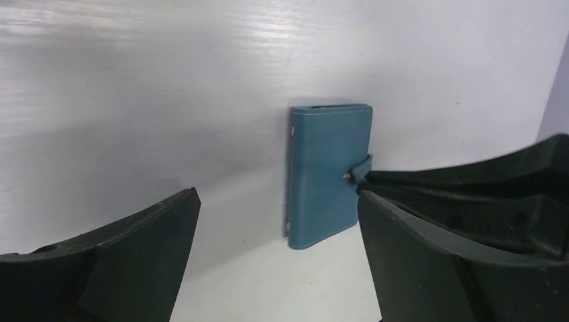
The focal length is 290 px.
Q1. Compute the depth of pixel 437,97 in camera coordinates. No need to be exact. Reply in plain English.
A1. The camera is separated from pixel 437,97 by 12 inches.

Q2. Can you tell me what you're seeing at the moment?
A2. A flat, dark teal rectangular item with a small tab on one edge lies on a pale, smooth surface, with dark gripper fingers in the foreground.

Q3. Give me the depth of the card holder at 325,175. No need to be exact. Reply in plain English.
A3. Looking through the camera, the card holder at 325,175 is about 8 inches away.

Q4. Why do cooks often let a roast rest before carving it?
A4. Resting lets the juices settle back into the meat, so less runs out when it is cut.

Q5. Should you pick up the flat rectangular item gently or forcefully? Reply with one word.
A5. Gently

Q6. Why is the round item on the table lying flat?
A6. The item lying on the table is rectangular, not round.

